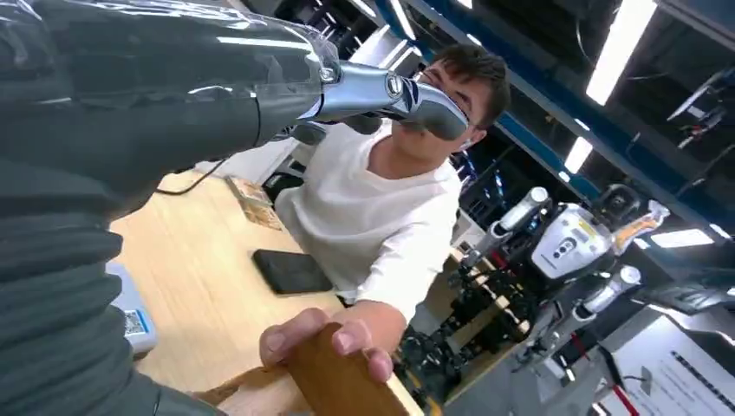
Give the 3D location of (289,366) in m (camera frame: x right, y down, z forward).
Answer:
(-0.060, 0.121, 0.291)

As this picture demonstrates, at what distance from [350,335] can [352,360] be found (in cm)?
1.8

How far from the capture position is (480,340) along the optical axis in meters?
2.15

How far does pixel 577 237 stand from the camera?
6.048ft

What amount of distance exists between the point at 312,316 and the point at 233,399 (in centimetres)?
7.6

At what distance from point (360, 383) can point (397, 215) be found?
0.44m

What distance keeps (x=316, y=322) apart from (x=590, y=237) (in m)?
1.92

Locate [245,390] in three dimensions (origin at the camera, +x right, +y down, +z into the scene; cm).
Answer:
(-8.4, 12.6, 26.1)

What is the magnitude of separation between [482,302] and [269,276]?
6.052ft

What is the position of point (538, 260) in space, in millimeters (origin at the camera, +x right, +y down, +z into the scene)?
(876, 255, 1908)

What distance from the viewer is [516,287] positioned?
2047mm

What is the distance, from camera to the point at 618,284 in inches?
70.57

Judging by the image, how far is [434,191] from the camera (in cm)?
68.0

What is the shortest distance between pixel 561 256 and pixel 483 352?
0.72 m

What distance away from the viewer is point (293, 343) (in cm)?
28.1

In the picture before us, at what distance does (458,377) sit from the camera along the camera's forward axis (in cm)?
227.0

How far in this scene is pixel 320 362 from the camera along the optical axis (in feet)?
0.92

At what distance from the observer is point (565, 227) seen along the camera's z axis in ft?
6.16
